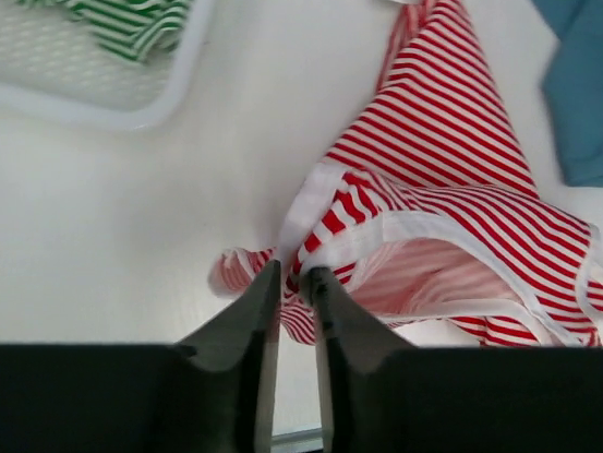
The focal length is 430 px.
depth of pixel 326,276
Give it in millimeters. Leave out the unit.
130
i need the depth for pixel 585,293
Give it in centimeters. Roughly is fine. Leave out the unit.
32
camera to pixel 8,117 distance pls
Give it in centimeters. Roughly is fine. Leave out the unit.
36
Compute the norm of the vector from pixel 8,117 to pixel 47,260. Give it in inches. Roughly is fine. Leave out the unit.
5
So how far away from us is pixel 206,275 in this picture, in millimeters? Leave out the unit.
360
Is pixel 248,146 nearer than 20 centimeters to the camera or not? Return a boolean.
false
